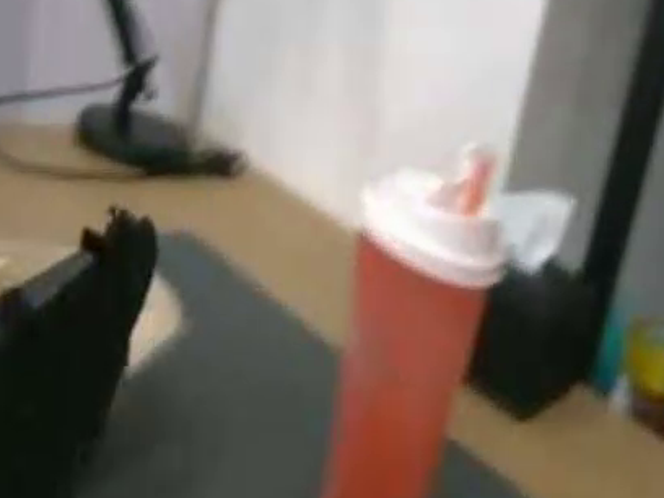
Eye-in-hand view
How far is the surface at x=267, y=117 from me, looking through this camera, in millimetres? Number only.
1148
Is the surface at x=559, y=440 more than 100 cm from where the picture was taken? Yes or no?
no
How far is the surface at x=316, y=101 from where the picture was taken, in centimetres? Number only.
108
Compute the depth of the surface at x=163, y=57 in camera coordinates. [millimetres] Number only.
1249
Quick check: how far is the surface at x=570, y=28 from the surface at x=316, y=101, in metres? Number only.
0.36
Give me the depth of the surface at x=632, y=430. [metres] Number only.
0.76
